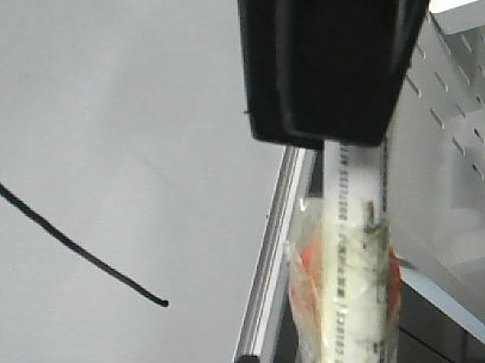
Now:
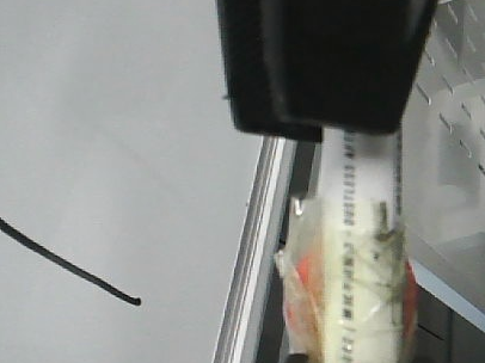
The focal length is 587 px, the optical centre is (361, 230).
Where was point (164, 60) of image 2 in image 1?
[191, 83]
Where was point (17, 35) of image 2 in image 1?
[57, 58]
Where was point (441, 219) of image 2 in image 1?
[453, 239]
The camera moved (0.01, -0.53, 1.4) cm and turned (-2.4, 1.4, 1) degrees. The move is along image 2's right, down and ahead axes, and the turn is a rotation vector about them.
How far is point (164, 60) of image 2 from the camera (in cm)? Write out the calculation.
Same point in image 1: (191, 83)
Lens distortion: small
Without the rotation = (191, 83) rotated by (2.4, -1.4, -1) degrees = (170, 59)
Parallax in x = 170 - 164 = 6 px, too small to triangulate
Estimated depth ~ 39.1 cm
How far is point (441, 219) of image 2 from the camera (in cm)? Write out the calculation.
Same point in image 1: (453, 239)
Lens distortion: small
Without the rotation = (453, 239) rotated by (2.4, -1.4, -1) degrees = (438, 213)
Parallax in y = 213 - 219 = -6 px, too small to triangulate
Estimated depth ~ 44.5 cm
